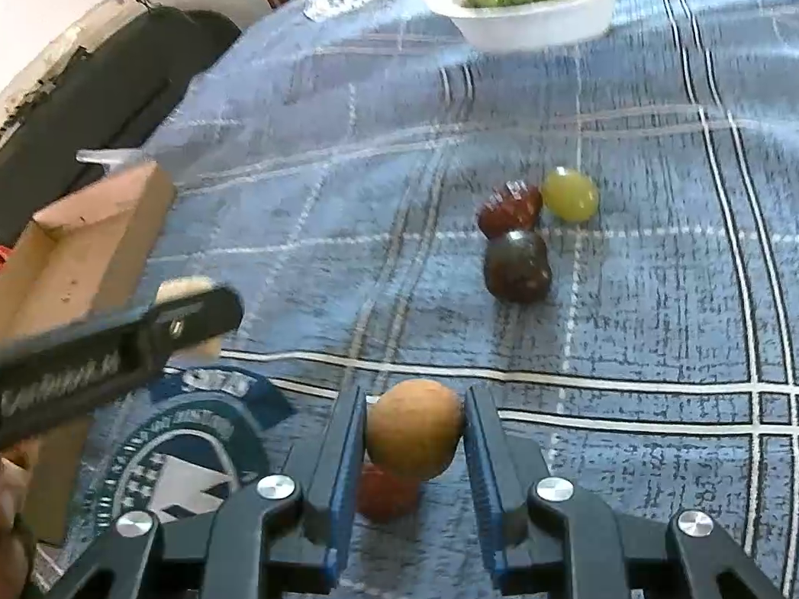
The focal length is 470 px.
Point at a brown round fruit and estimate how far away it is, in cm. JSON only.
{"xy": [414, 426], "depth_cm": 10.7}
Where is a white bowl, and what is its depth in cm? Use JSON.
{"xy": [584, 16], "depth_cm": 24.2}
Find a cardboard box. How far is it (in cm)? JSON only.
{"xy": [75, 264], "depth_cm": 34.1}
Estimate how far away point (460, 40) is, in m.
0.34
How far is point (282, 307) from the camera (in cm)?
22.5
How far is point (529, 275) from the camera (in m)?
0.17
